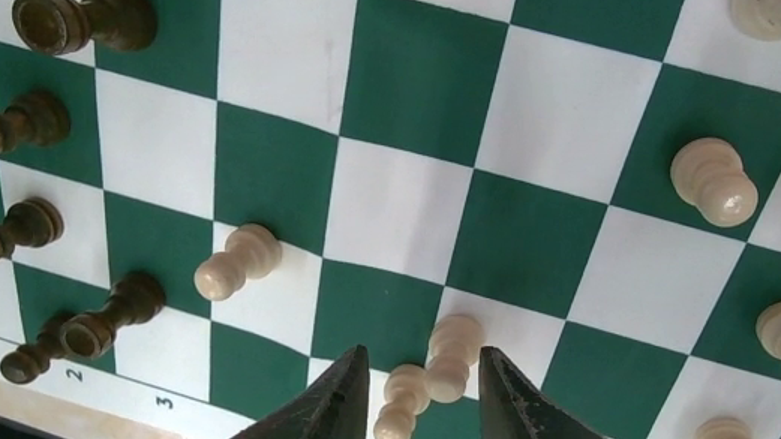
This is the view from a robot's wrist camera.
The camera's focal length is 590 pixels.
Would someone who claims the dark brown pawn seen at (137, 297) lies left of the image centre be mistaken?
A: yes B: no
B
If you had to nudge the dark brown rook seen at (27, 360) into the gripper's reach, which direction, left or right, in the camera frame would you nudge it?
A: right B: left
A
